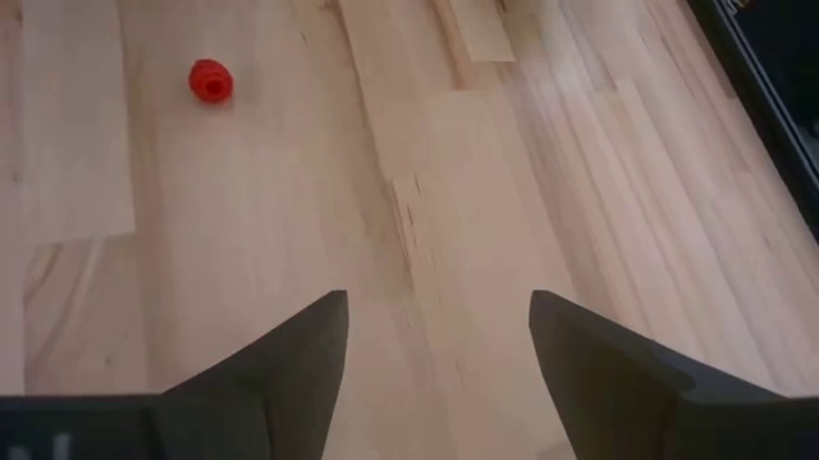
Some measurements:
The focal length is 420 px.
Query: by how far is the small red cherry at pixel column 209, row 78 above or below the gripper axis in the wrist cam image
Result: up: 5.5 cm
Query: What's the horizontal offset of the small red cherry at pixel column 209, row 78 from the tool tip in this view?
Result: left: 12.1 cm
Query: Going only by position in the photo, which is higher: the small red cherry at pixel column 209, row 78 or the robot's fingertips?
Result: the small red cherry at pixel column 209, row 78
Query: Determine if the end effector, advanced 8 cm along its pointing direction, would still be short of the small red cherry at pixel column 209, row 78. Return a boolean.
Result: true
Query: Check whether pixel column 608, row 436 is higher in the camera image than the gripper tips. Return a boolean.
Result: false
